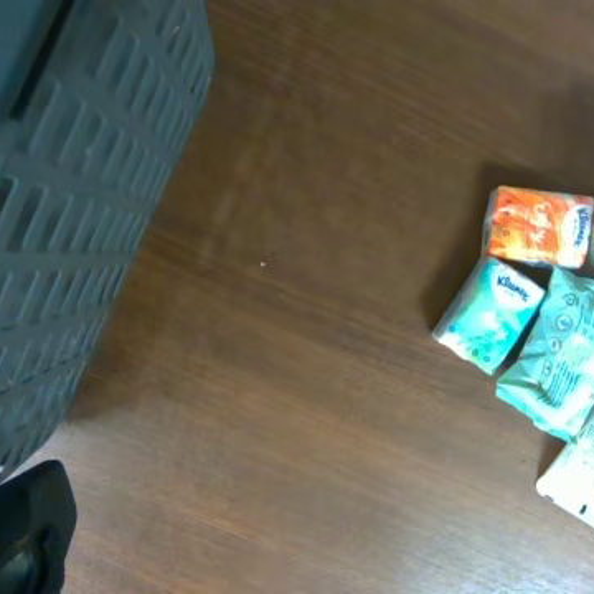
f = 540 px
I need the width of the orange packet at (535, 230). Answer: ~5.3 cm.
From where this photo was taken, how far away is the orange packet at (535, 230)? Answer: ~39.4 cm.
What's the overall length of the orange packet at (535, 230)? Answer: ~7.5 cm.
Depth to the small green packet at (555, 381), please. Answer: ~38.3 cm.
